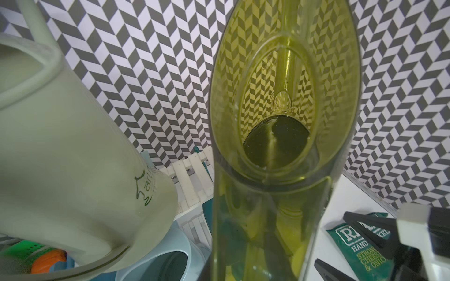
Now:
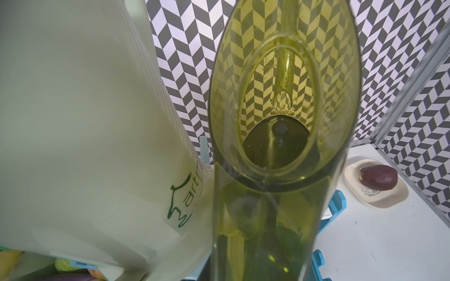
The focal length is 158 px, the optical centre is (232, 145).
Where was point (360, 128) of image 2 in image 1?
hidden
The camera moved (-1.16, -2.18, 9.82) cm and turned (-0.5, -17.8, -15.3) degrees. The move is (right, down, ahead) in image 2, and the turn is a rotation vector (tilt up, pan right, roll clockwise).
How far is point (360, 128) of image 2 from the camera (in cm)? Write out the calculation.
Same point in image 1: hidden, so can't triangulate
Depth by eye ~ 58.3 cm
